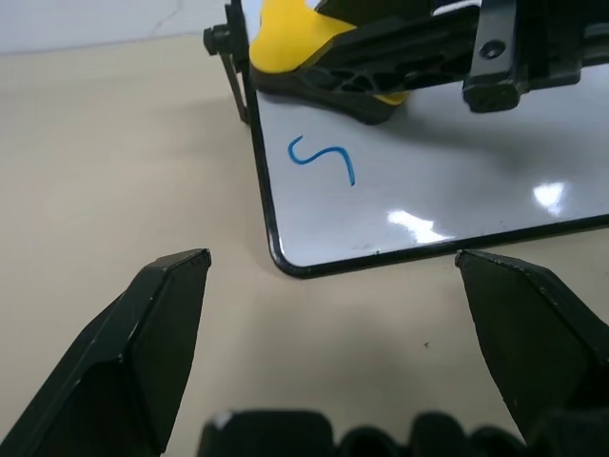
Q1. Give me the depth of the point at (x=172, y=15).
[a] 309 millimetres [b] 156 millimetres [c] 435 millimetres [d] 219 millimetres
A1. [c] 435 millimetres

Q2. Looking at this photo, what's the depth of the point at (x=451, y=31)?
[a] 55 millimetres [b] 26 millimetres [c] 117 millimetres
A2. [c] 117 millimetres

Q3. For the log: distance between the point at (x=451, y=31) and the point at (x=500, y=280)?
[a] 152 millimetres [b] 81 millimetres
A3. [b] 81 millimetres

